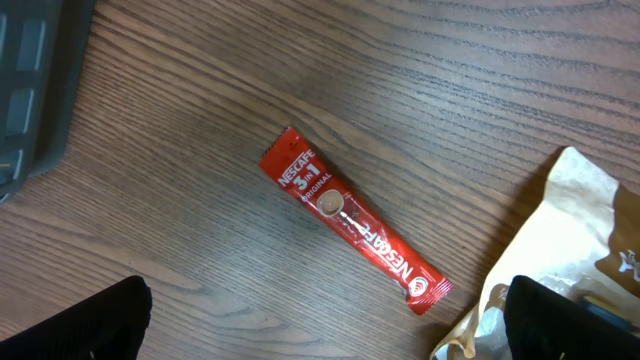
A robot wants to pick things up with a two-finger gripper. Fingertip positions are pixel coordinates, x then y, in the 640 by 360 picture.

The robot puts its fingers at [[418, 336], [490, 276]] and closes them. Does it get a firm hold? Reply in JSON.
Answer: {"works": false, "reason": "misses"}

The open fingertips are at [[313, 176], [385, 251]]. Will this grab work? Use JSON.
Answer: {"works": false, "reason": "too_narrow"}

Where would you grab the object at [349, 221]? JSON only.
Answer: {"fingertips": [[319, 252], [384, 173]]}

